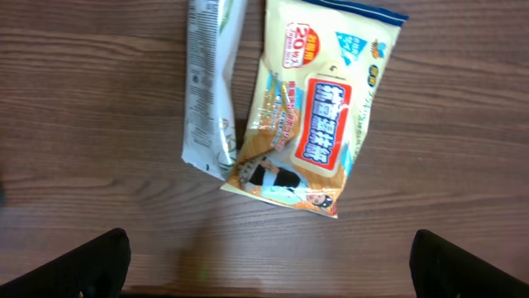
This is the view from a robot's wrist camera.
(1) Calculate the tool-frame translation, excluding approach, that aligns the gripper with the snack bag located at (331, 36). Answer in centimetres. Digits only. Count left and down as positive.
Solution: -5.9, -5.8
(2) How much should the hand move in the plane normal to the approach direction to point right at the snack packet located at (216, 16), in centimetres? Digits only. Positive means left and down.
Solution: 3.8, -7.3
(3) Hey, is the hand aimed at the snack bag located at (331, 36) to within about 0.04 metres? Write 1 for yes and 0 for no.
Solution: 0
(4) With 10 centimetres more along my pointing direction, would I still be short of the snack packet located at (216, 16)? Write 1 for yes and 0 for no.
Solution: 1
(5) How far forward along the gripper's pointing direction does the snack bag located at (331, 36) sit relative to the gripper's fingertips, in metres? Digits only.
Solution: 0.186
